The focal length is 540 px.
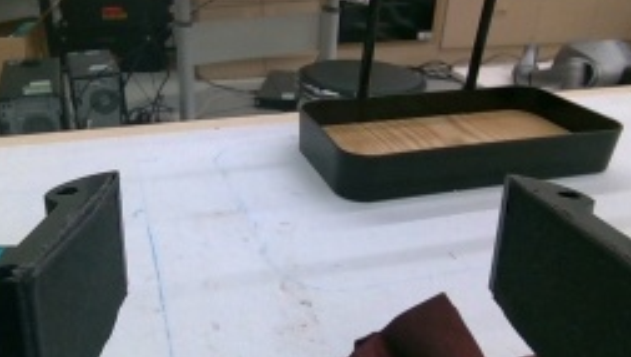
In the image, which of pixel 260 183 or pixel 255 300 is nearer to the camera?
pixel 255 300

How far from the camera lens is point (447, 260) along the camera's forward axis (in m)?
0.275

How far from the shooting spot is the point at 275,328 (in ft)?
0.732

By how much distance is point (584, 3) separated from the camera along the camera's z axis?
321.7 cm

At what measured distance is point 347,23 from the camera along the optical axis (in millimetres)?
2774

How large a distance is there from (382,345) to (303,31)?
196.1cm

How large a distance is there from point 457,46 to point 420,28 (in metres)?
0.250

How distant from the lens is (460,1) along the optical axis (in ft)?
9.567

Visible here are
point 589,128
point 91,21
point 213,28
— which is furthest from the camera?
point 91,21

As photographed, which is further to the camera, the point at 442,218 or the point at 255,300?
the point at 442,218

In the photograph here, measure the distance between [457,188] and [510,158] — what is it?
0.037 m

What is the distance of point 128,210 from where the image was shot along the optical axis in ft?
0.977

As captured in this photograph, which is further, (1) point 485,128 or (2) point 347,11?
(2) point 347,11

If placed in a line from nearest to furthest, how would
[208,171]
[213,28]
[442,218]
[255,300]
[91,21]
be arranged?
[255,300] → [442,218] → [208,171] → [213,28] → [91,21]

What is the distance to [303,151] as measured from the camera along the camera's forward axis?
37.3 centimetres

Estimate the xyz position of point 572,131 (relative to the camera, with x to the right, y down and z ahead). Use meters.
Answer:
(0.183, -0.034, 0.410)

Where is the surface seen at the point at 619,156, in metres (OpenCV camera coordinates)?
(0.214, -0.016, 0.408)

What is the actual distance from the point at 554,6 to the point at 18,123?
2.882 metres

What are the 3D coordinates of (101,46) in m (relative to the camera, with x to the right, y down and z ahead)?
(-1.072, -0.660, 2.604)

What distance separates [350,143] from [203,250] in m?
0.146

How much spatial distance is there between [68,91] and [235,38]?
0.623 meters

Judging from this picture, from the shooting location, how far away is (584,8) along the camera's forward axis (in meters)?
3.229

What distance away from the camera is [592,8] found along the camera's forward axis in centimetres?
324.8
